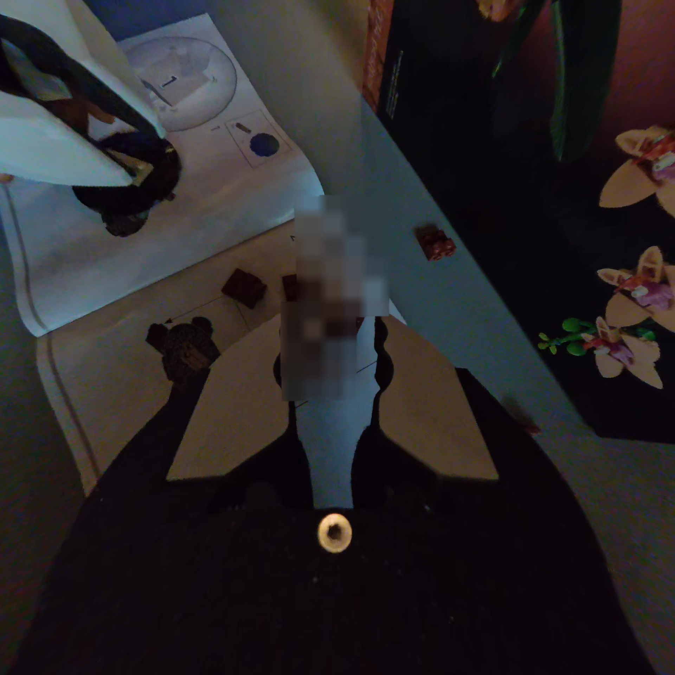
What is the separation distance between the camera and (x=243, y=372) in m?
0.09

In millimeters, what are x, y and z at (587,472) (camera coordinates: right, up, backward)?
(124, -67, -141)

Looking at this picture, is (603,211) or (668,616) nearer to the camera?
(603,211)

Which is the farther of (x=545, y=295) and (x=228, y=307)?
(x=228, y=307)

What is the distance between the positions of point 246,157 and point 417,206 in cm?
11.3

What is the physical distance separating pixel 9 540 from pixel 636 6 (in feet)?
0.94

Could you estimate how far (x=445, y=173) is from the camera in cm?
16.0

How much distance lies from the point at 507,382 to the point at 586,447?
0.05m

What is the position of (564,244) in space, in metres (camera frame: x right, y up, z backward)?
(0.093, 0.038, -0.115)

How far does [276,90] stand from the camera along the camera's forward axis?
200 millimetres

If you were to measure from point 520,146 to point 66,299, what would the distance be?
231mm

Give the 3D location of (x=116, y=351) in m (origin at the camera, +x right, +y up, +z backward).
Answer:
(-0.116, -0.007, -0.149)

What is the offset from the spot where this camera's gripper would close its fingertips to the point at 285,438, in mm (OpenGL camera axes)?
(-11, -35, 73)

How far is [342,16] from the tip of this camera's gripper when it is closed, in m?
0.25

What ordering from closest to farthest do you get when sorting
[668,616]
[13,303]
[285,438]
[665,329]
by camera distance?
[285,438]
[665,329]
[668,616]
[13,303]

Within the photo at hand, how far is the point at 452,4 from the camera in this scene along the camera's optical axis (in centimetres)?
11.6

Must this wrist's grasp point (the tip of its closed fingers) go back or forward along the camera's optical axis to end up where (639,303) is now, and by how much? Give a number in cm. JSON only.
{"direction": "back", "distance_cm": 4.3}

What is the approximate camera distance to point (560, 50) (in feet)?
0.30

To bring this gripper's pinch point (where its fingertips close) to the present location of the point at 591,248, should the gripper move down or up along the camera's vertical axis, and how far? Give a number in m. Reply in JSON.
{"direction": "up", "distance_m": 0.023}

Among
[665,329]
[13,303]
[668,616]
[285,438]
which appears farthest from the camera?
[13,303]

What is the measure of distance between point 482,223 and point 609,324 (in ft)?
0.24

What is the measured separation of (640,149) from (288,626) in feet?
0.47

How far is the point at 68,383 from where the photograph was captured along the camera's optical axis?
0.470 feet

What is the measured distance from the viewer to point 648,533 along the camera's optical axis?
13.4cm

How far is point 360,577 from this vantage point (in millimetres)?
44

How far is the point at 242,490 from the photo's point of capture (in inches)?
2.52

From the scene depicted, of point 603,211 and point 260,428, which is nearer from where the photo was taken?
point 260,428
